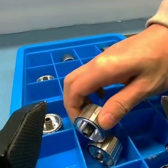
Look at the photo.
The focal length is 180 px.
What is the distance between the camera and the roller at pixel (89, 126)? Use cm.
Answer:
17.8
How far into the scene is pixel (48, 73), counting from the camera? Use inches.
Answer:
12.6
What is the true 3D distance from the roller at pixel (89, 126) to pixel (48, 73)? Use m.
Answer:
0.170
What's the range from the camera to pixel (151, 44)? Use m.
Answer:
0.160
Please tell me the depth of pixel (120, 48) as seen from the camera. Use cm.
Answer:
16.7
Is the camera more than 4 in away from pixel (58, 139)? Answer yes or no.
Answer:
Yes.
